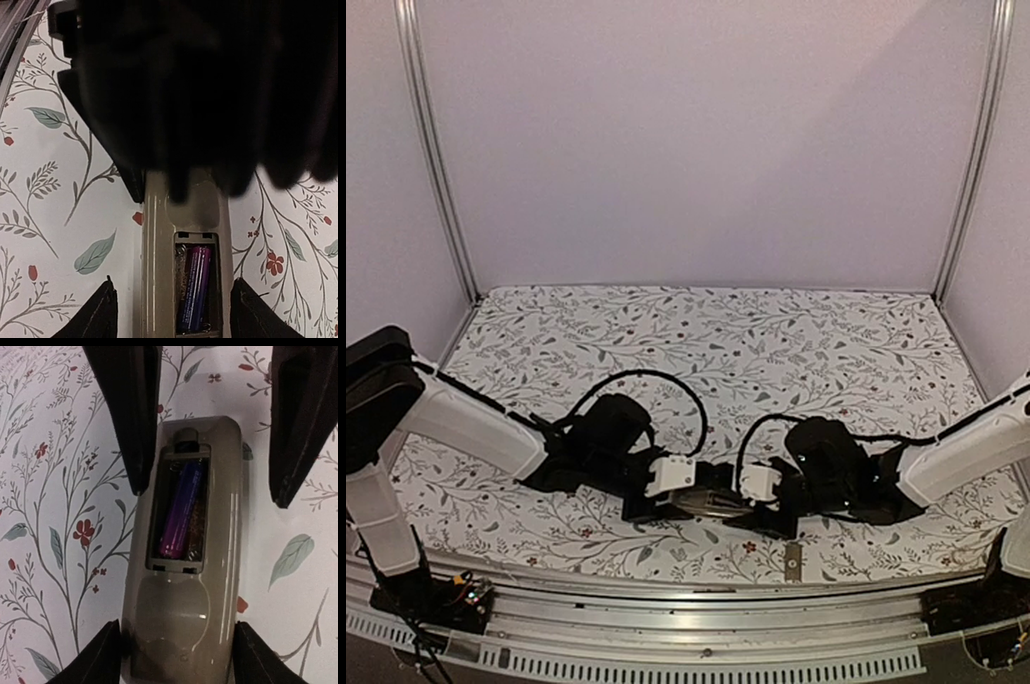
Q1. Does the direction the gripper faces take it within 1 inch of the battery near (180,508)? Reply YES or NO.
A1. NO

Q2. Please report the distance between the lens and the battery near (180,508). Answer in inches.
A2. 3.9

